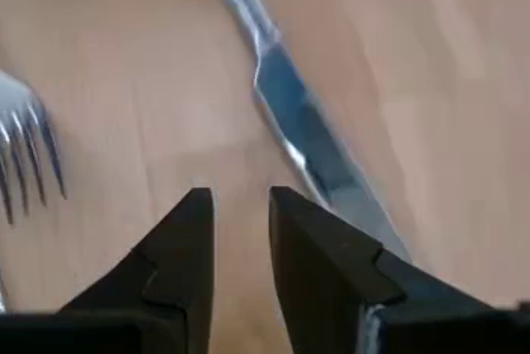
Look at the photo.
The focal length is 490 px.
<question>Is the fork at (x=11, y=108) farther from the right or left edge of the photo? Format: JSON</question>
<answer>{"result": "right"}</answer>
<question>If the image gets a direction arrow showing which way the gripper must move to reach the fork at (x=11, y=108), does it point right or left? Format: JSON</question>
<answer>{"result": "left"}</answer>
